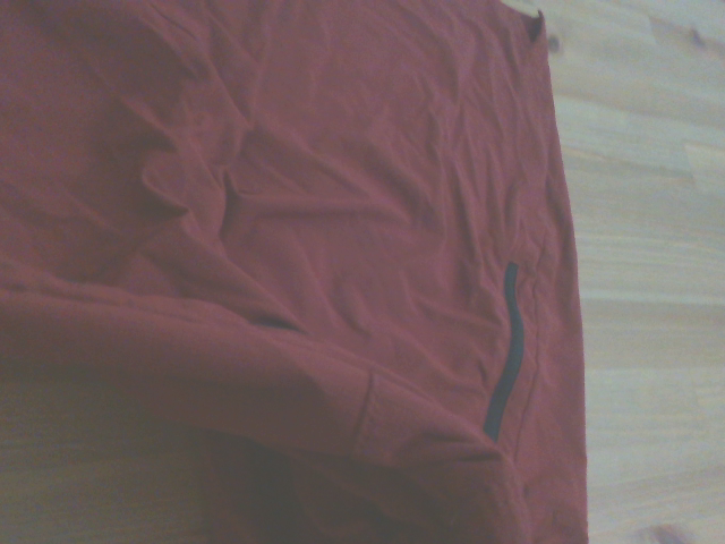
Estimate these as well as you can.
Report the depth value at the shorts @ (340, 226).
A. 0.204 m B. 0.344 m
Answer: B
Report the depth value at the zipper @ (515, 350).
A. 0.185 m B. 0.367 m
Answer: B
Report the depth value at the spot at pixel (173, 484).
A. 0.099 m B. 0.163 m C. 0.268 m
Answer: C
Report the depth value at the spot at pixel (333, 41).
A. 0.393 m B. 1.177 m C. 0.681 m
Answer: A
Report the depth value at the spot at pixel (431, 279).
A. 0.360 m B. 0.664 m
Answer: A
